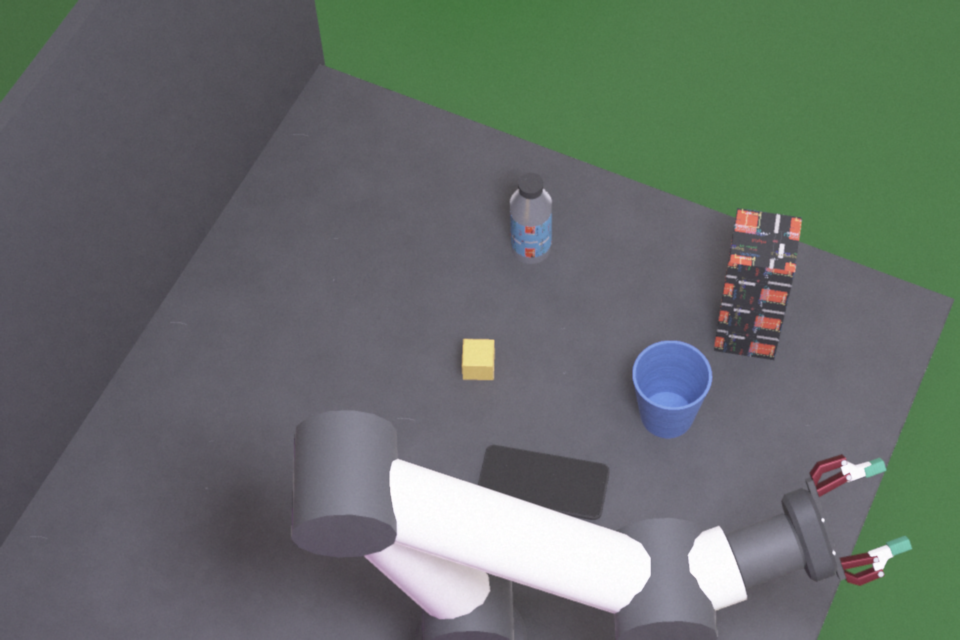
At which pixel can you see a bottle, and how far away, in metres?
(530, 220), 2.146 metres

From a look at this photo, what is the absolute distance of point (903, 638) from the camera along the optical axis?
113.38 inches

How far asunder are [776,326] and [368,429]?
0.674 metres

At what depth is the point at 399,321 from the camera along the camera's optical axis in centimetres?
219.3

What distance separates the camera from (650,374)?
208.9cm

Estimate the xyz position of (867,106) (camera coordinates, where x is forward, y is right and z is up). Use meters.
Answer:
(3.426, 0.746, 0.411)

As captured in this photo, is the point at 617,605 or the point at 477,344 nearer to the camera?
the point at 617,605

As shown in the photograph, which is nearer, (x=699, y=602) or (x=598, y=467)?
(x=699, y=602)

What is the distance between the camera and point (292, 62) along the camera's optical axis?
2.315m

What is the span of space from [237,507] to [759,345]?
2.121 ft

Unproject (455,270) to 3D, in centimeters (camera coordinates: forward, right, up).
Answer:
(222.8, -3.1, 6.2)

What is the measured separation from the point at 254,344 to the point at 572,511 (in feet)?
1.471

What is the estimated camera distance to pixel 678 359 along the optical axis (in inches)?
81.70

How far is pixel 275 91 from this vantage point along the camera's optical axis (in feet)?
7.541

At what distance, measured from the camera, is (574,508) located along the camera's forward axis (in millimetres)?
2049

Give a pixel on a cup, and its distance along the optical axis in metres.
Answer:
[670,386], 2.118 metres

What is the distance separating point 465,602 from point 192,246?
2.256ft

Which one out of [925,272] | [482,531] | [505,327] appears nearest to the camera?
[482,531]

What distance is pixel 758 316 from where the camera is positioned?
2071mm
